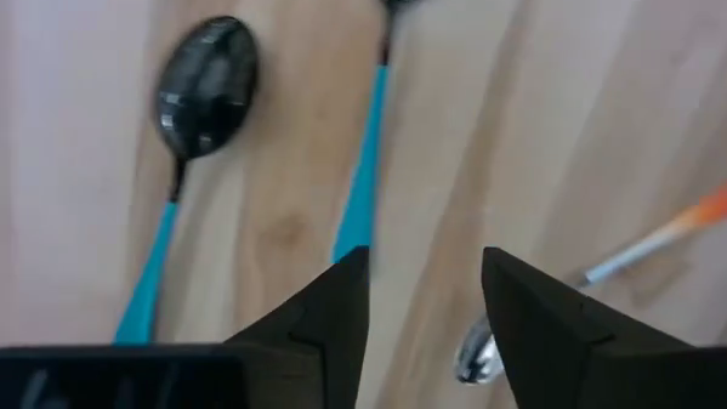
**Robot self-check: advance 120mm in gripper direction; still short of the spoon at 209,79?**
no

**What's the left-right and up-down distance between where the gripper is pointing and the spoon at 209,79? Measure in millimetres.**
left: 78 and up: 46

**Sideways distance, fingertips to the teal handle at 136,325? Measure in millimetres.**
left: 130

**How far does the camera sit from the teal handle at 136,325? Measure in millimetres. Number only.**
182

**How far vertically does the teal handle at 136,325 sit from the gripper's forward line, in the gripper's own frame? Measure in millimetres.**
down: 65

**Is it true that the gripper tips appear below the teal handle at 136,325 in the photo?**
no

